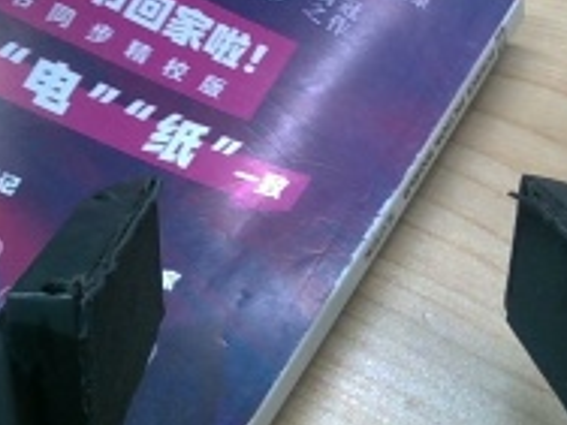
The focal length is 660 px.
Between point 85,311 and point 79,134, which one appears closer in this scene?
point 85,311

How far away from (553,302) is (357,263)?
60 millimetres

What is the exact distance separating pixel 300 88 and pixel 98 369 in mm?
110

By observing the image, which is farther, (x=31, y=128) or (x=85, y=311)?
(x=31, y=128)

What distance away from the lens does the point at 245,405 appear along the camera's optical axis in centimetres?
12.6

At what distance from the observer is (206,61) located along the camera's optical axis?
16.2cm

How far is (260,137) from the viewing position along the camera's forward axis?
162 millimetres

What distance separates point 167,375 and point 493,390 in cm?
6.3

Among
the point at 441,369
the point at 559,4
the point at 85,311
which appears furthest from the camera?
the point at 559,4

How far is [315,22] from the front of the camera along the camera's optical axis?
16.8cm

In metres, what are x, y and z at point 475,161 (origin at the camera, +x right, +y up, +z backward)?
(0.045, 0.012, -0.155)

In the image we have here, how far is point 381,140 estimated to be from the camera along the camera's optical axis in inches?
6.07

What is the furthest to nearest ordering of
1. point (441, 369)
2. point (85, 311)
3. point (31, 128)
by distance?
point (31, 128) → point (441, 369) → point (85, 311)

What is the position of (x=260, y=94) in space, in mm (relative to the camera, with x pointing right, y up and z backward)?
(-6, 30, -165)

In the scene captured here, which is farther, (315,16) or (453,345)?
(315,16)

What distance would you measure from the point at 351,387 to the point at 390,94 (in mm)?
72

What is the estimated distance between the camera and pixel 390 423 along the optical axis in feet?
0.416

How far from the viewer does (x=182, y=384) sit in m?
0.132

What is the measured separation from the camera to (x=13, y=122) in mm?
152

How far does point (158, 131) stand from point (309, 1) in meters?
0.051

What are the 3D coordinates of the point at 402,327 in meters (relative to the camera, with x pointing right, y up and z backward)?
(0.025, -0.024, -0.137)

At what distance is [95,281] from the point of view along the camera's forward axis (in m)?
0.069

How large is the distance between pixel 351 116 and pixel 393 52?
22 mm
